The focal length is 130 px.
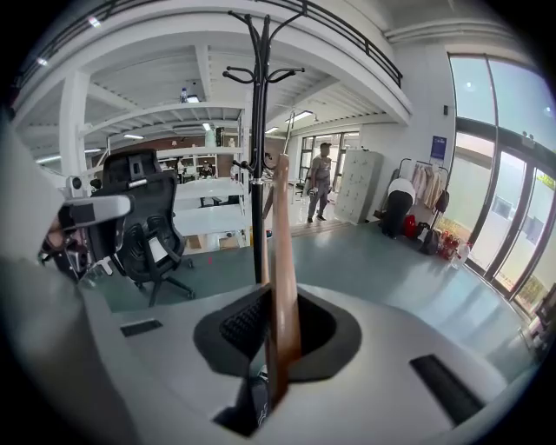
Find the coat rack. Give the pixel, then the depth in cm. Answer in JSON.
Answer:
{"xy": [261, 130], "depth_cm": 43.5}

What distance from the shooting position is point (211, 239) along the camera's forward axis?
1828 mm

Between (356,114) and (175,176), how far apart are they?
4289mm

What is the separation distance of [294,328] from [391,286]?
5.851ft

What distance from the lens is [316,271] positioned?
1.403 meters

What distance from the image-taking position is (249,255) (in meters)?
1.561

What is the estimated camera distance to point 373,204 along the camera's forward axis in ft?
9.730

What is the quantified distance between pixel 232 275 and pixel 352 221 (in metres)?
3.174

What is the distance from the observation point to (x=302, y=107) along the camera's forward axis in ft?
8.960

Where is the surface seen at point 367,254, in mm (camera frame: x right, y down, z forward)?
(1302, 505, 1703)

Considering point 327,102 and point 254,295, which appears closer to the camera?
point 254,295

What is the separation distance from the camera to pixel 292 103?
2650 millimetres

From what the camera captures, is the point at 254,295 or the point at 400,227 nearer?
the point at 254,295

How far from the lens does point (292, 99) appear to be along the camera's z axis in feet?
8.447

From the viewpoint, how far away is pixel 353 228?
2.519 m

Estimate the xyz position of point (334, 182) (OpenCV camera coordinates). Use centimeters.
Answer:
(197.8, -135.7, 435.9)

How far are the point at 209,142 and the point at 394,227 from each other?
3.082 m

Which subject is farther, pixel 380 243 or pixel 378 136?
pixel 378 136
